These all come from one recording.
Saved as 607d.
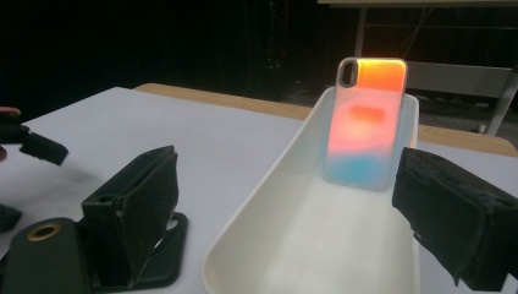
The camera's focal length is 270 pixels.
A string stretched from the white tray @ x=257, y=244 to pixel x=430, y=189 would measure 14 cm.
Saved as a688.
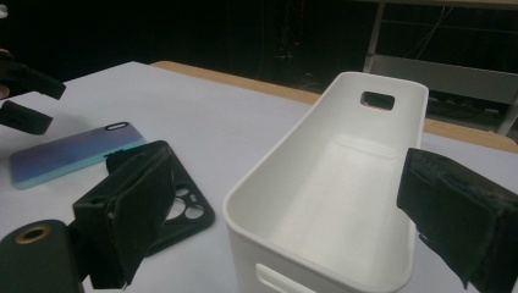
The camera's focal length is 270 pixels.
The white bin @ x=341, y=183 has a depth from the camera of 30 cm.
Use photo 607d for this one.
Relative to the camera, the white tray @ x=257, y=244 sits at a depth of 19 cm.
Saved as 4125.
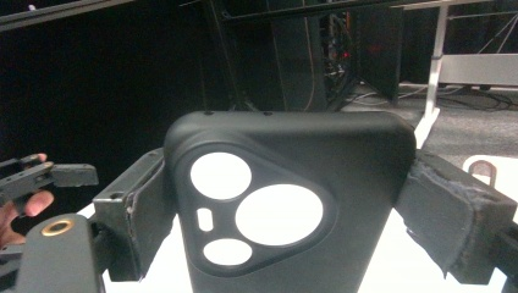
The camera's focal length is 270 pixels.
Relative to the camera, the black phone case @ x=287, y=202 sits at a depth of 8 cm.
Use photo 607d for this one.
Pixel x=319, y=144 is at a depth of 31 cm.
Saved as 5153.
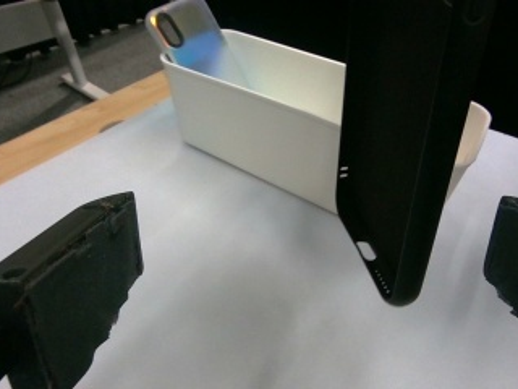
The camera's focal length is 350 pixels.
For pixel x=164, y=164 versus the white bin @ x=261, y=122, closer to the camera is the white bin @ x=261, y=122.
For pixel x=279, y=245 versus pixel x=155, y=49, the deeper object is pixel x=155, y=49.
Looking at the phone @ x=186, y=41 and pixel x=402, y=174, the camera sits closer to pixel x=402, y=174.
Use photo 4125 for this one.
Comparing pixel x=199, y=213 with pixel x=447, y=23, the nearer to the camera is pixel x=199, y=213.
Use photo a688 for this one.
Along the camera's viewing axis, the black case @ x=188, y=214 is 26 cm out.
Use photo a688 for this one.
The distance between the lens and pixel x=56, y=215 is 26 cm.
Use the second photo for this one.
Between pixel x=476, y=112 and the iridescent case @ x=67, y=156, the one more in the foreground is the iridescent case @ x=67, y=156.
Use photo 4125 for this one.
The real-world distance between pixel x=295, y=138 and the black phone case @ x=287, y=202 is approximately 2 cm.
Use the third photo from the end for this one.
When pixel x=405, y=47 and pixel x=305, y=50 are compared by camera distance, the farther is pixel x=305, y=50.
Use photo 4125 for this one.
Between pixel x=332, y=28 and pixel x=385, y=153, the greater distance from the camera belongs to pixel x=332, y=28.
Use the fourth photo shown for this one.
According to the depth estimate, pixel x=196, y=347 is 23 cm from the camera.
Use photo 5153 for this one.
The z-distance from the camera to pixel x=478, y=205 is 32 cm.
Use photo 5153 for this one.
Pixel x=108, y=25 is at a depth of 217 cm.
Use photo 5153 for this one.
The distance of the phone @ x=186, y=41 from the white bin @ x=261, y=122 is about 12 cm.
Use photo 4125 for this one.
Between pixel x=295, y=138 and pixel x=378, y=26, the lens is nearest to pixel x=295, y=138.
